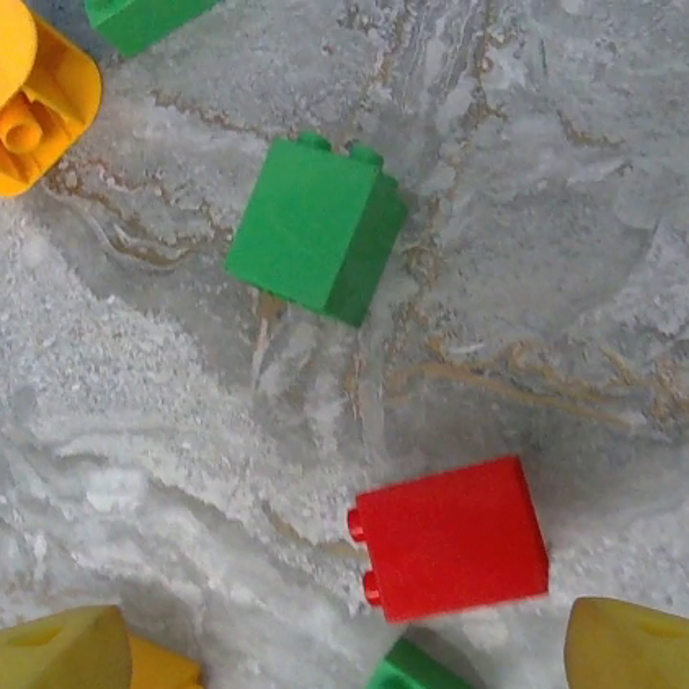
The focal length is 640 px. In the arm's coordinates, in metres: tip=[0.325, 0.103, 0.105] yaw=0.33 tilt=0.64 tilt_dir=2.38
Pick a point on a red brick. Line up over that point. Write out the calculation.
Red brick: at (451, 536)
Spot straight below the gripper: (428, 570)
Offset right in the image: about 0.006 m
Offset up in the image: about 0.008 m
Image right, in the arm's axes = (cos(yaw), sin(yaw)) = (cos(0.33), sin(0.33)) = (0.946, 0.324)
Image up, in the arm's axes = (-sin(yaw), cos(yaw)) = (-0.324, 0.946)
Move = offset right * image right + offset up * image up = 0.006 * (0.946, 0.324) + 0.008 * (-0.324, 0.946) = (0.003, 0.010) m
New position = tip + move = (0.325, 0.103) + (0.003, 0.010) = (0.328, 0.113) m
Length of the move = sqrt(0.003^2 + 0.010^2) = 0.010 m
Lined up to begin with (within 0.02 m)? 0.010 < 0.02, so yes
